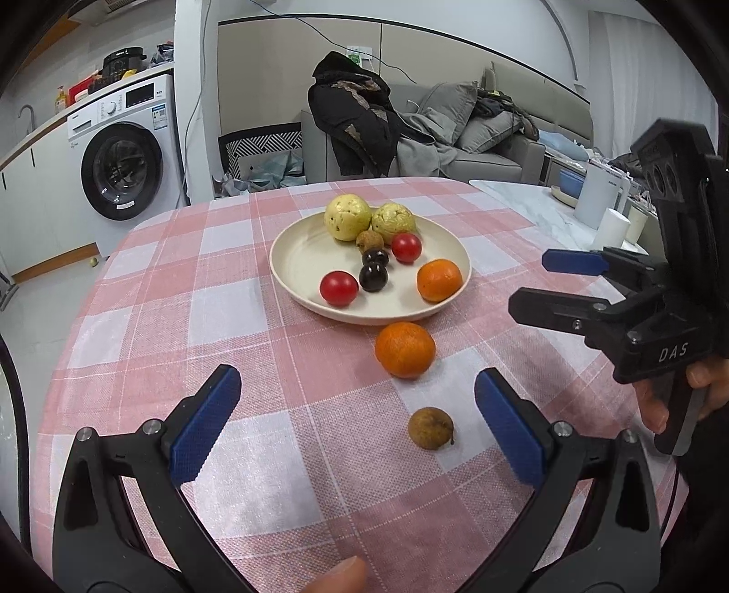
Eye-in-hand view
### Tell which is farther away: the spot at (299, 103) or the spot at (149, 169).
The spot at (299, 103).

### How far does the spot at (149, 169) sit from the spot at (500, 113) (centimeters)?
Just about 196.8 cm.

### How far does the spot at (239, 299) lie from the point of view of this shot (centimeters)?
It's 24.5 cm away.

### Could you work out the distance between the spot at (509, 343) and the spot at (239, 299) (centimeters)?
Best guess: 24.5 cm.

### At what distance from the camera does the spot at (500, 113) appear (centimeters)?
About 135.2 cm.

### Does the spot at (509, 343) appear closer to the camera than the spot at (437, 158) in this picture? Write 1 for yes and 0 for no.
1

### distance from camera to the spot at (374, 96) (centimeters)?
Depth: 106.3 cm.

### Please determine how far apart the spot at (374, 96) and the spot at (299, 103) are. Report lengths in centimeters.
roughly 73.7 cm

